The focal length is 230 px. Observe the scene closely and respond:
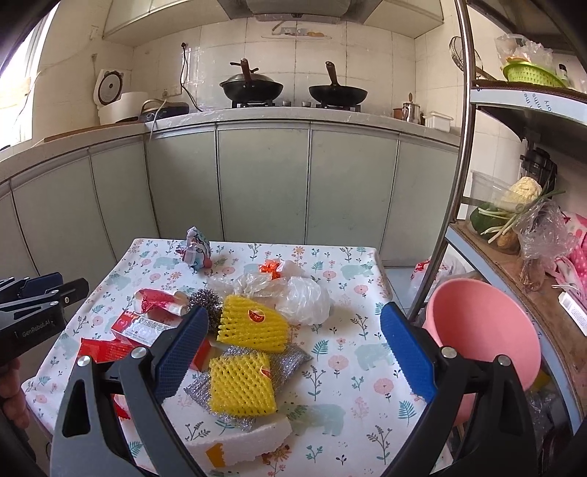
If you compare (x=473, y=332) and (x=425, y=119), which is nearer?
(x=473, y=332)

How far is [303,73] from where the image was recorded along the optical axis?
3.774 feet

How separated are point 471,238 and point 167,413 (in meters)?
0.658

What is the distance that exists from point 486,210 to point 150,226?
131.8cm

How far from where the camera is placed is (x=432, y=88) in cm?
95.8

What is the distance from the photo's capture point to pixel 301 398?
191mm

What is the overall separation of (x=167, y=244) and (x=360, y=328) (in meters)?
0.397

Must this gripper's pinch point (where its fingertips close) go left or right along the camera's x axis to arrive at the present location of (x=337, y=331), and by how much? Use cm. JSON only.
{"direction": "right", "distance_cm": 5.5}

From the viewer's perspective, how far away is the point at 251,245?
0.427m

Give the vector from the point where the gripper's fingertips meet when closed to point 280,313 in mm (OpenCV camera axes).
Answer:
(-17, 46, 124)

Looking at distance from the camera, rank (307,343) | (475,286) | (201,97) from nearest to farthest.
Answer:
(307,343) → (475,286) → (201,97)

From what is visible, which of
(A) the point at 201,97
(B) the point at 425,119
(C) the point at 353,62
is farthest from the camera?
(A) the point at 201,97

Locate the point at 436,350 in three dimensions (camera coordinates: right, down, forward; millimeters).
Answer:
(56, 43, 68)

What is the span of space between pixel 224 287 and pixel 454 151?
1163 mm

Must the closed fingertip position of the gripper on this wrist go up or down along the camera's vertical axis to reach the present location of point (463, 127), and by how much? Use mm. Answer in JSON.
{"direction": "up", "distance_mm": 339}

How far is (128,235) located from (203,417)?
3.001ft

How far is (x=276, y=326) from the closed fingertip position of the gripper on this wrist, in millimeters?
125

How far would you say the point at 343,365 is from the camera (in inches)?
8.96

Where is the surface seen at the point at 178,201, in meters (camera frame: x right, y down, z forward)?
(-0.557, -0.194, 0.979)

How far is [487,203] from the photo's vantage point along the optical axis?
0.396 m

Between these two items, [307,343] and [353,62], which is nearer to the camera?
[307,343]

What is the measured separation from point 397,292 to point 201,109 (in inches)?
64.22

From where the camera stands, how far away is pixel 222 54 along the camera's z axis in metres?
1.054

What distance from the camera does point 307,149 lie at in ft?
2.890

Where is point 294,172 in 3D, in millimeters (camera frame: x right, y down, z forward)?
(2, -296, 930)

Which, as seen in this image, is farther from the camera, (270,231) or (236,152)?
(270,231)

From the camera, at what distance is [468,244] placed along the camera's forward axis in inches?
17.16
